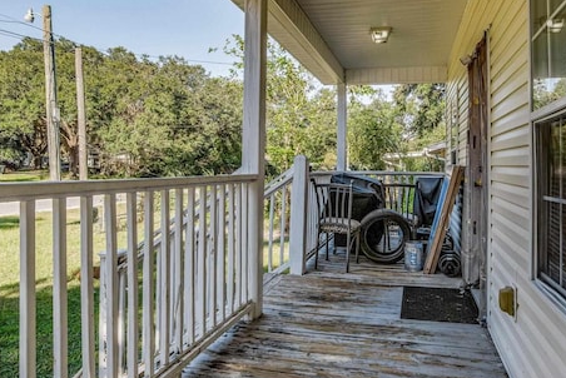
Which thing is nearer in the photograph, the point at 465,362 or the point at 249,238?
the point at 465,362

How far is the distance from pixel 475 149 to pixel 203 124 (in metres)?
13.2

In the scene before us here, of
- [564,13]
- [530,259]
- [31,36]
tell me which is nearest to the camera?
[564,13]

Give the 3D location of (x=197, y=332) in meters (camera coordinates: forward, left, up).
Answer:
(2.42, 0.50, -0.84)

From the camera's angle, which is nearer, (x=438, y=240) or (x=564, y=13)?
(x=564, y=13)

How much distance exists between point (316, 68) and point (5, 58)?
8.96m

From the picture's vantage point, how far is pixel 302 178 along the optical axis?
4138 mm

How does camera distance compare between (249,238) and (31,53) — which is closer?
(249,238)

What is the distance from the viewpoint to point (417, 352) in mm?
2427

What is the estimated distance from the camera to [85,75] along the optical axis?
15042mm

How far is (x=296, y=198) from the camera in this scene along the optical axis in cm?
415

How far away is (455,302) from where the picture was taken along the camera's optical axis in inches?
129

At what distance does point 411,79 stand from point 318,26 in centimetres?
270

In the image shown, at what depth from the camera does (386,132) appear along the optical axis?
14.8 metres

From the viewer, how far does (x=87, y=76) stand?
15154mm

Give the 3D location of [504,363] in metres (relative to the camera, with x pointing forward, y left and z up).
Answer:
(2.20, -1.28, -1.01)

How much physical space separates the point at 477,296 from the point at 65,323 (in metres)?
3.02

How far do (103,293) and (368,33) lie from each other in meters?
4.09

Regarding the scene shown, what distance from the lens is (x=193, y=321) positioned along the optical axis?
2324 mm

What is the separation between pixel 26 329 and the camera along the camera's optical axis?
138 cm

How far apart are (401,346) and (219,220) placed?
1.42 metres

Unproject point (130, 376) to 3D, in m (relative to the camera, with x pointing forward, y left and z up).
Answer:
(1.88, 0.67, -0.84)

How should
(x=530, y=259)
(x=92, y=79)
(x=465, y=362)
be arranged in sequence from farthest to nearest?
1. (x=92, y=79)
2. (x=465, y=362)
3. (x=530, y=259)
